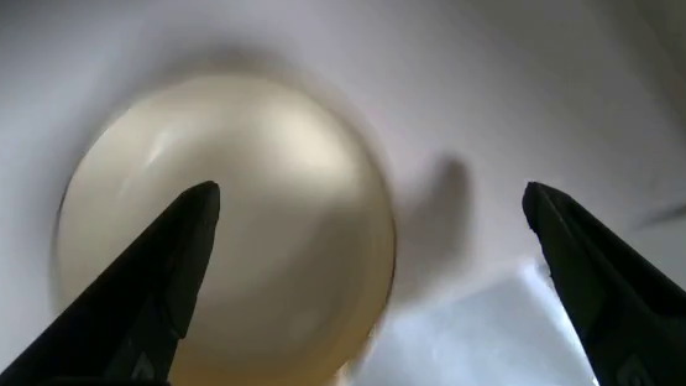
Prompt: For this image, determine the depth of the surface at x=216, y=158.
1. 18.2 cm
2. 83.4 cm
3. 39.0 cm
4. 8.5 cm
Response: 1

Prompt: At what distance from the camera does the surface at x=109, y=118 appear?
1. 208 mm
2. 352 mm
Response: 1

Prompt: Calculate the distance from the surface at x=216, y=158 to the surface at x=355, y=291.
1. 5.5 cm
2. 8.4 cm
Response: 2

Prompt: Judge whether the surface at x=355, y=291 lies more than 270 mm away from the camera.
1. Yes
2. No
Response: 2

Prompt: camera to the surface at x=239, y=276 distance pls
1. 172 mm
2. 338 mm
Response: 1

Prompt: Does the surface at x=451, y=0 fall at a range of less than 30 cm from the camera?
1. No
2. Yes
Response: 2

